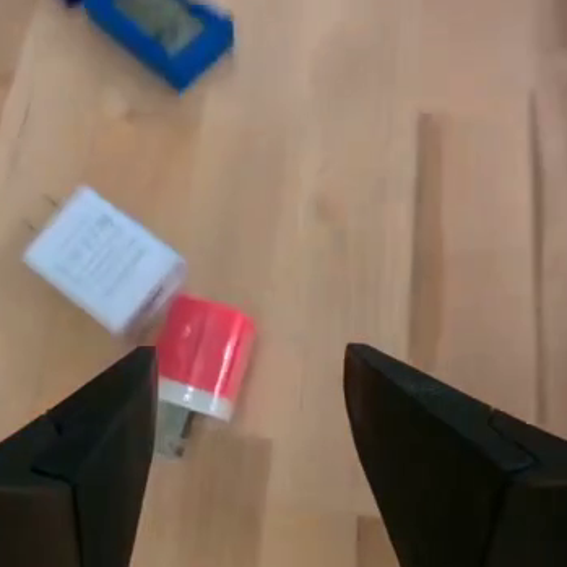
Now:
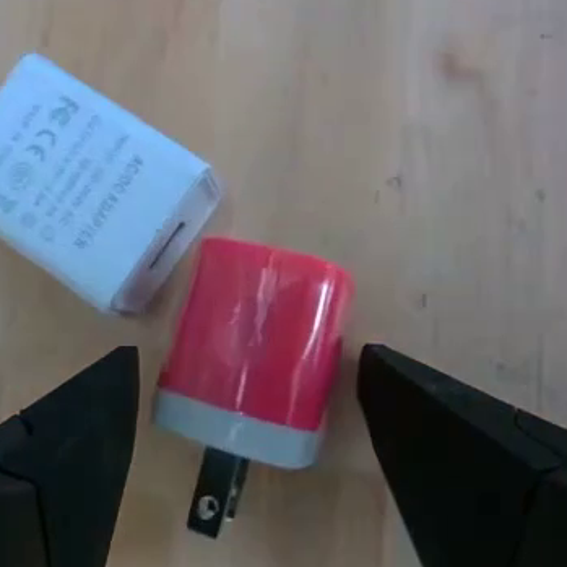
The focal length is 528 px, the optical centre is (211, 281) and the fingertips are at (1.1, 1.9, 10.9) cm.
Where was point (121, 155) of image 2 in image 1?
[131, 249]
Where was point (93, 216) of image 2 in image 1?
[114, 280]
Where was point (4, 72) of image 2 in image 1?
[66, 194]
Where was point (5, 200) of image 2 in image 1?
[64, 268]
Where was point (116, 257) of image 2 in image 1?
[125, 303]
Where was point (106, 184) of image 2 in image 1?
[123, 264]
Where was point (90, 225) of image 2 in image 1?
[112, 285]
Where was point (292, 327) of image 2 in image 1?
[221, 344]
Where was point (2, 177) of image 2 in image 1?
[63, 256]
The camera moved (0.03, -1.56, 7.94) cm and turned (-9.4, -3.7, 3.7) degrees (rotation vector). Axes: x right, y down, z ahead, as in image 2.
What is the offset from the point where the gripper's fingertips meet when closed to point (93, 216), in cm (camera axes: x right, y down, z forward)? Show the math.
Match in image 1: (114, 280)
Lens distortion: small
With the camera's turn undone = (114, 280) rotated by (9.4, 3.7, -3.7) degrees = (145, 198)
Parallax in x = 145 - 93 = 52 px
Pixels from centre = 145 - 211 = -66 px
Depth = (focal length * move right - pixels from centre * move ahead) / parallax = (528 * 0.03 - (-66) * 7.94) / 52 = (15.84 - (-524.04)) / 52 = 539.88 / 52 = 10.4 cm
Right of the camera = (x - centre x) * depth / focal length = (93 - 211) * 10.4 / 528 = -2.3 cm
Down from the camera = (y - centre y) * depth / focal length = (216 - 281) * 10.4 / 528 = -1.3 cm
From the fingertips = (right, down, depth) - fingertips = (-2.3, -1.3, 10.4) - (1.1, 1.9, 10.9) = (-3.4, -3.2, -0.5) cm
Between the fingers? no
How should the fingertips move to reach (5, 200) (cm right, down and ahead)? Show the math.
Match in image 1: (64, 268)
Lens distortion: small
With the camera's turn undone = (64, 268) rotated by (9.4, 3.7, -3.7) degrees = (95, 190)
Parallax in x = 95 - 5 = 90 px
Pixels from centre = 95 - 211 = -116 px
Depth = (focal length * move right - pixels from centre * move ahead) / parallax = (528 * 0.03 - (-116) * 7.94) / 90 = (15.84 - (-921.04)) / 90 = 936.88 / 90 = 10.4 cm
Right of the camera = (x - centre x) * depth / focal length = (5 - 211) * 10.4 / 528 = -4.1 cm
Down from the camera = (y - centre y) * depth / focal length = (200 - 281) * 10.4 / 528 = -1.6 cm
From the fingertips = (right, down, depth) - fingertips = (-4.1, -1.6, 10.4) - (1.1, 1.9, 10.9) = (-5.2, -3.5, -0.5) cm
Between the fingers? no
